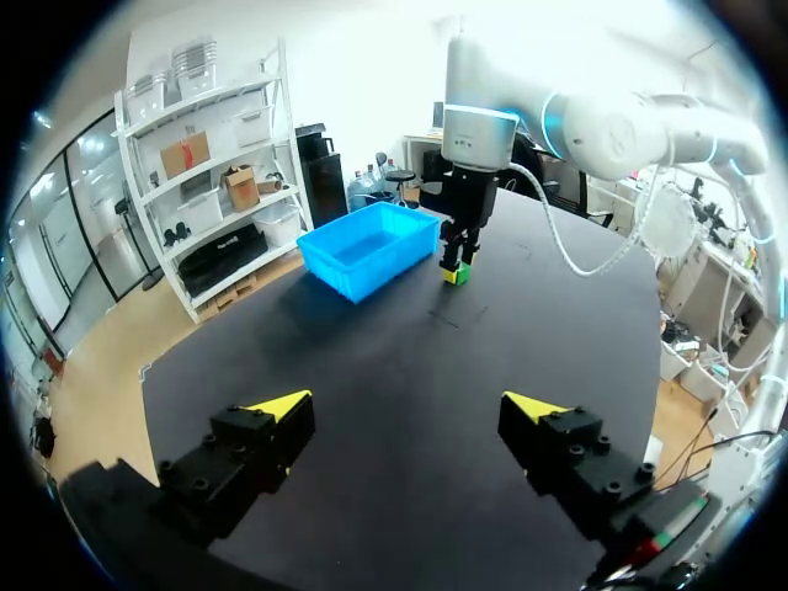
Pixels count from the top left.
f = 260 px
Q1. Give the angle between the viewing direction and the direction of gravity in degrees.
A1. 50

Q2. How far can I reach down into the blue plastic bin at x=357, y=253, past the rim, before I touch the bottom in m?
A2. 0.066

